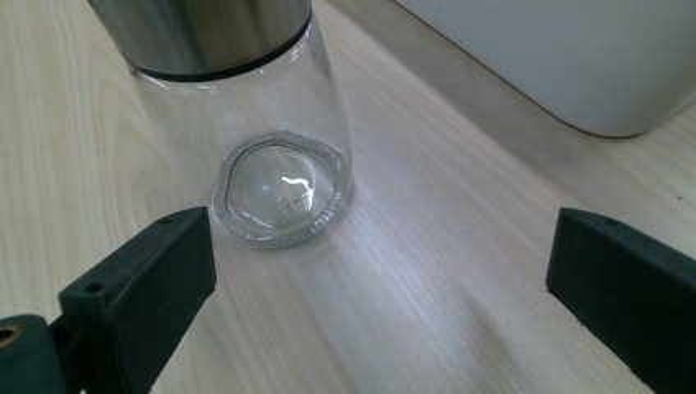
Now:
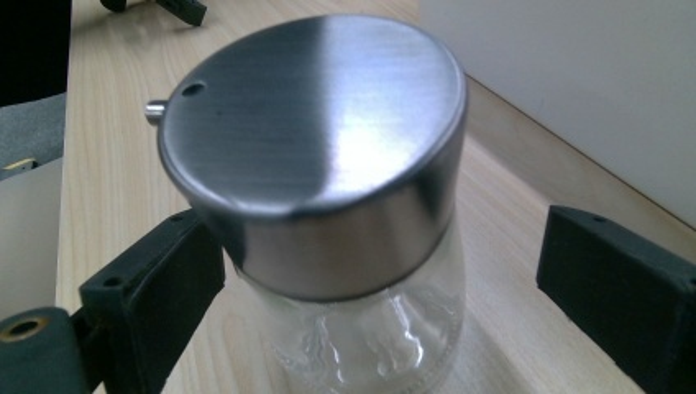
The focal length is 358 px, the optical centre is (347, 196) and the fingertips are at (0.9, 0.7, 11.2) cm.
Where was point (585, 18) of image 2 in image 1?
out of view
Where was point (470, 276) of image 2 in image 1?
[365, 149]
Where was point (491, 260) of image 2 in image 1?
[386, 137]
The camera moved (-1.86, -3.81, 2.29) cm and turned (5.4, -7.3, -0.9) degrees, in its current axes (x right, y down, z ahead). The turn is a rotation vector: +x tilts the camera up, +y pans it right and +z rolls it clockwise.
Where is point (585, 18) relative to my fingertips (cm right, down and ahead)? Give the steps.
Same point in image 1: out of view, so can't triangulate
Depth by eye ~ 13.9 cm
Right of the camera = (x - centre x) * depth / focal length = (585 - 347) * 13.9 / 358 = 9.2 cm
Down from the camera = (y - centre y) * depth / focal length = (18 - 196) * 13.9 / 358 = -6.9 cm
Offset = (right, down, depth) - fingertips = (9.2, -6.9, 13.9) - (0.9, 0.7, 11.2) = (8.3, -7.6, 2.7) cm
Would the fingertips close on that exact spot? no
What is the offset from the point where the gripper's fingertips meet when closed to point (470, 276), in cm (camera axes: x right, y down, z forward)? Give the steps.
Same point in image 1: (365, 149)
Lens distortion: small
With the camera's turn undone = (365, 149) rotated by (-5.4, 7.3, 0.9) degrees = (411, 183)
Shift in y = 183 - 276 = -93 px
Pixels from centre = 183 - 196 = -13 px
Depth = (focal length * move down - pixels from centre * move ahead) / shift = (358 * (-3.81) - (-13) * 2.29) / (-93) = (-1363.98 - (-29.77)) / (-93) = -1334.21 / (-93) = 14.3 cm
Right of the camera = (x - centre x) * depth / focal length = (470 - 347) * 14.3 / 358 = 4.9 cm
Down from the camera = (y - centre y) * depth / focal length = (276 - 196) * 14.3 / 358 = 3.2 cm
Offset = (right, down, depth) - fingertips = (4.9, 3.2, 14.3) - (0.9, 0.7, 11.2) = (4.0, 2.5, 3.1) cm
Would the fingertips close on that exact spot? no
